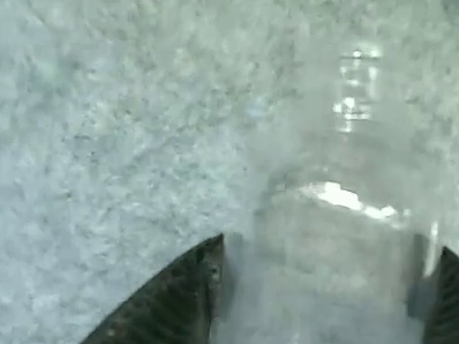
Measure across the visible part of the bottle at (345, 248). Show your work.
Real size ≈ 4.2 cm
Opposite edges: (253, 232), (437, 264)
Apparent size = √((437 − 253)² + (264 − 232)²) = 187 px
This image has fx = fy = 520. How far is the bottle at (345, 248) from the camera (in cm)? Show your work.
Distance = focal length × real size ÷ apparent size = 520 × 4.2 ÷ 187 = 11.7 cm
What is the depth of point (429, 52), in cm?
12.2
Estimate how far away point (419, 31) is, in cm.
12.2
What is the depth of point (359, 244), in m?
0.118
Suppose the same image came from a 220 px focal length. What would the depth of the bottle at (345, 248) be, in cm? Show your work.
Distance = focal length × real size ÷ apparent size = 220 × 4.2 ÷ 187 = 4.9 cm
